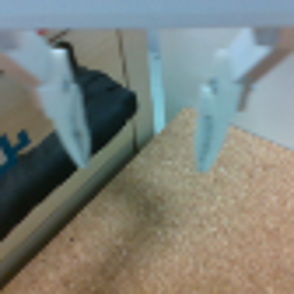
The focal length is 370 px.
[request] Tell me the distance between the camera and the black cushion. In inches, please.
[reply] It's roughly 9.9 inches from the lens.
